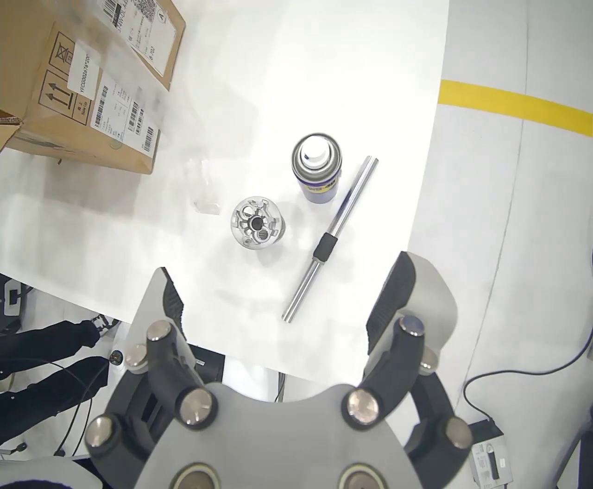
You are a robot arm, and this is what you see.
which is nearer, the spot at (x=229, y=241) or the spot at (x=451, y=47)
spot at (x=229, y=241)
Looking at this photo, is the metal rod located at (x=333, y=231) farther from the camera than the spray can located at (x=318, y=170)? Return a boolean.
True
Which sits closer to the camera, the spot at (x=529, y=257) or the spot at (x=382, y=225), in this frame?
spot at (x=382, y=225)
